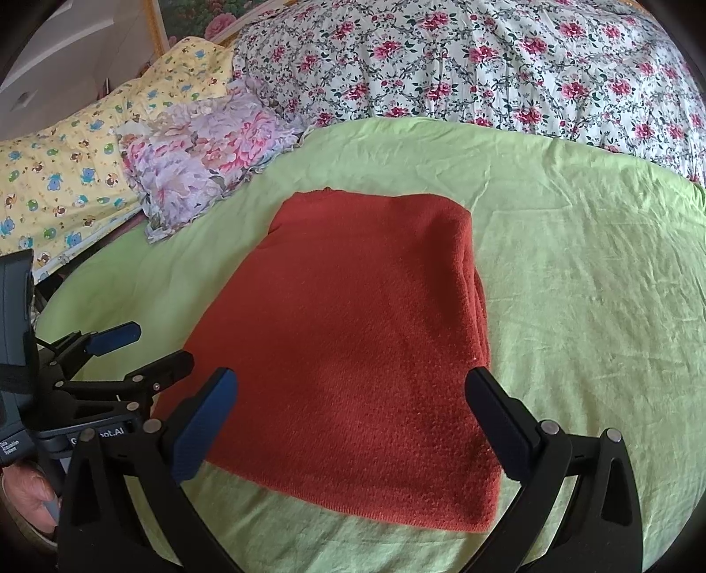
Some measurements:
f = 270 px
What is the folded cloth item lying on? A green bed sheet
Compute the depth of point (340, 353) in camera coordinates. 16.5 centimetres
the depth at the red garment seen at (353, 335)? 17.3 centimetres
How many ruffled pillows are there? There is one ruffled pillow.
Point (521, 309) is less than 30 centimetres from camera, true? yes
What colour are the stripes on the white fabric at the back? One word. Floral
